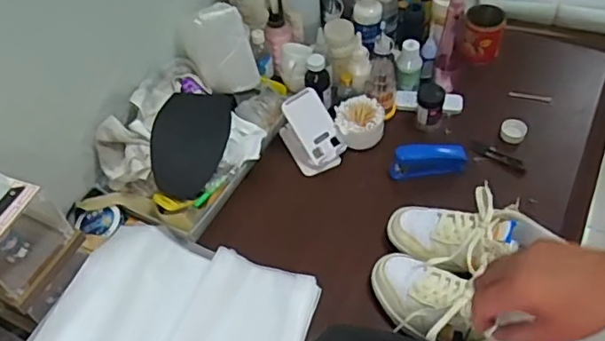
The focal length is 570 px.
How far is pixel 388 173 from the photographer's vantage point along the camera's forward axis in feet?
3.225

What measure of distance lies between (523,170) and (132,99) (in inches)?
25.81

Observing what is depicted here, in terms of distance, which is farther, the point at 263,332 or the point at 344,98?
the point at 344,98

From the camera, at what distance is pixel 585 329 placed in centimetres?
48.2

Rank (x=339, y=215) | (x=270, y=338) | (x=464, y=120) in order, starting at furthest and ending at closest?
1. (x=464, y=120)
2. (x=339, y=215)
3. (x=270, y=338)

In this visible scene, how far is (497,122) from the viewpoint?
1.075 meters

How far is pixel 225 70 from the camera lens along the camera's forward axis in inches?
40.66

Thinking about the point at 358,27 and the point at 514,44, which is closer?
the point at 358,27

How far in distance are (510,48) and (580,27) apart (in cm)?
23.2

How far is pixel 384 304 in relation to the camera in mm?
791

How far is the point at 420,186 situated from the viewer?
98.0 cm

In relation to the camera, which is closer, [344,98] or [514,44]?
[344,98]

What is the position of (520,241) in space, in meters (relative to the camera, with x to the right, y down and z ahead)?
(0.306, 0.099, 0.806)

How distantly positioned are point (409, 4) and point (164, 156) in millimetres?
545

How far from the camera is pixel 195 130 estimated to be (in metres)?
0.977

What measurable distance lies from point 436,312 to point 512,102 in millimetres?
529

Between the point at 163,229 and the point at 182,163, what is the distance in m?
0.135

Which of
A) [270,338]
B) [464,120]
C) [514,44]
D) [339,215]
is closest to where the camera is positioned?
[270,338]

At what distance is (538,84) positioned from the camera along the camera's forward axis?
110.3 cm

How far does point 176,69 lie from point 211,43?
0.075m

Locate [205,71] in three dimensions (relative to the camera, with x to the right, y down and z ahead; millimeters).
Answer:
(-174, -177, 1028)

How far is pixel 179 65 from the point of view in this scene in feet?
3.279

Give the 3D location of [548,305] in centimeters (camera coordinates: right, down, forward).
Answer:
(20.9, 11.4, 48.6)
